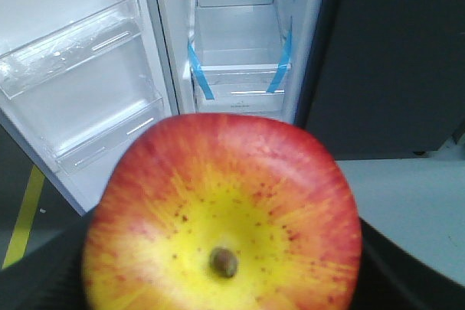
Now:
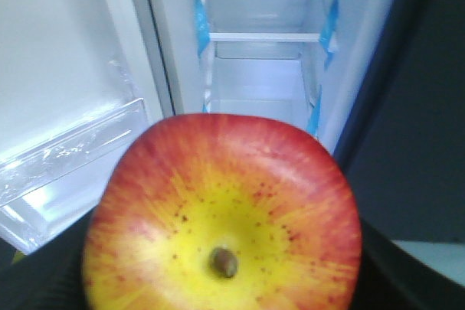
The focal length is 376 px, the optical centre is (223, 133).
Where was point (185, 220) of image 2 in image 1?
moved
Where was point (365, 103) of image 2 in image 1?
[327, 14]
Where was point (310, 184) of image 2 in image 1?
moved
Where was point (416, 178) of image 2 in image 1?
[377, 87]
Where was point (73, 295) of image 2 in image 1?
on the gripper
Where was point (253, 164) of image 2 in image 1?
moved
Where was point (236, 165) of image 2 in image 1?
moved
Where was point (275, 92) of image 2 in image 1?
[253, 39]
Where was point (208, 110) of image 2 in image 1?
[193, 48]
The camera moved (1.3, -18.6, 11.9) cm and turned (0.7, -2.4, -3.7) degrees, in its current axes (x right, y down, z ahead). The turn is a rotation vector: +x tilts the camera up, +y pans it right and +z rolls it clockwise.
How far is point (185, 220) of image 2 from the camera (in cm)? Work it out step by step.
Same point in image 1: it moved, so can't triangulate
Depth by eye ≈ 8.5 cm
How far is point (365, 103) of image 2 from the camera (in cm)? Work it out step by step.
Same point in image 1: (327, 14)
Lens distortion: small
With the camera's turn undone = (327, 14) rotated by (-0.7, 2.4, 3.7) degrees = (351, 25)
Shift in y = 25 − 103 = -78 px
Pixels from centre = 25 − 133 = -108 px
Depth = (focal length × move down − pixels from centre × move ahead) / shift = (376 × (-18.6) − (-108) × 11.9) / (-78) = (-6993.6 − (-1285.2)) / (-78) = -5708.4 / (-78) = 73.2 cm
